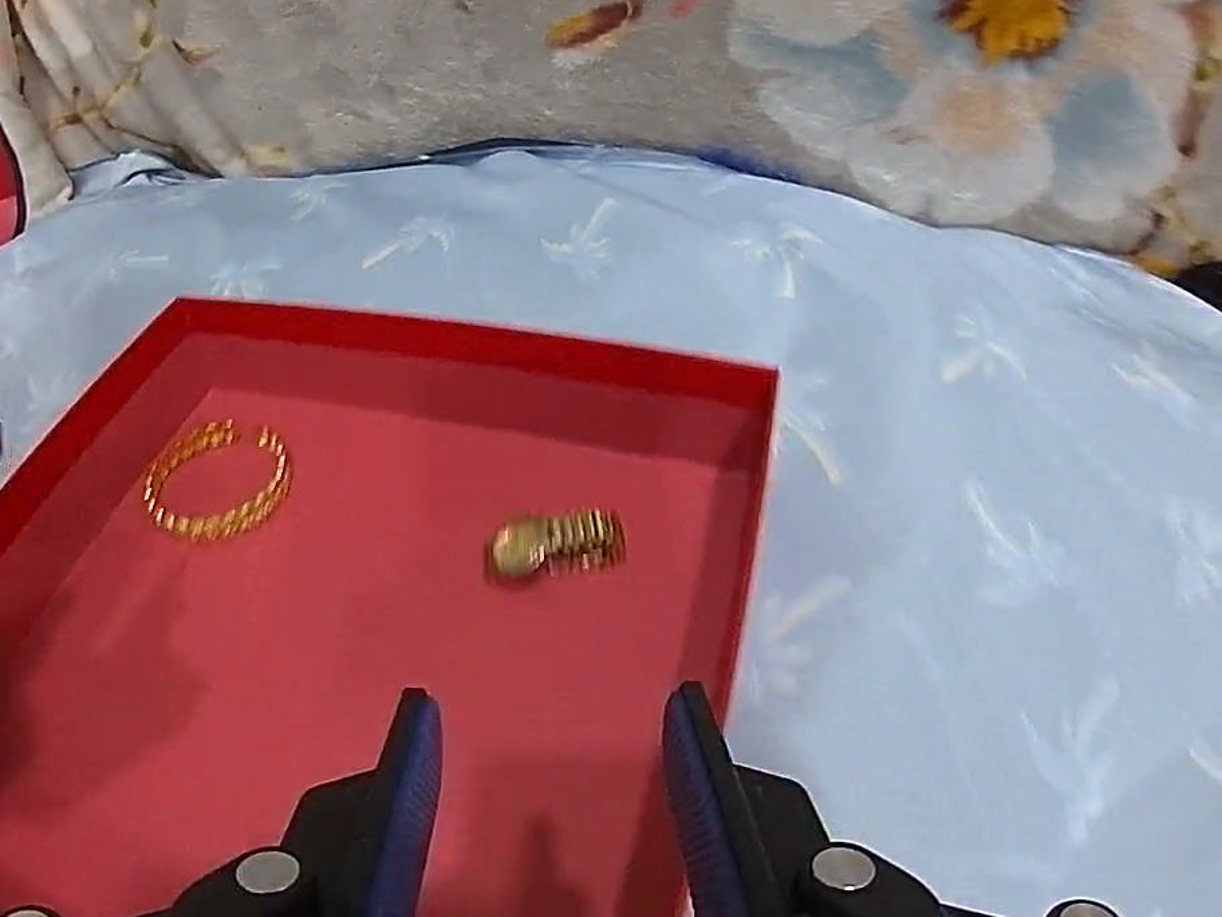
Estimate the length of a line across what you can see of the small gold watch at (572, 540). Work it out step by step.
Real size ≈ 4.4 cm
Edges: (487, 555), (625, 532)
Apparent size = sqrt((625 - 487)^2 + (555 - 532)^2) = 140 px
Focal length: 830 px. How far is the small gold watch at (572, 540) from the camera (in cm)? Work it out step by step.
Distance = focal length * real size / apparent size = 830 * 4.4 / 140 = 26.1 cm
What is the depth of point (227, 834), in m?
0.21
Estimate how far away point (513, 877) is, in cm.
20.1
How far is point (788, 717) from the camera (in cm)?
22.8
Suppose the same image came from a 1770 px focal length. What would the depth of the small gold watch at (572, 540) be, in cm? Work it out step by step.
Distance = focal length * real size / apparent size = 1770 * 4.4 / 140 = 55.6 cm
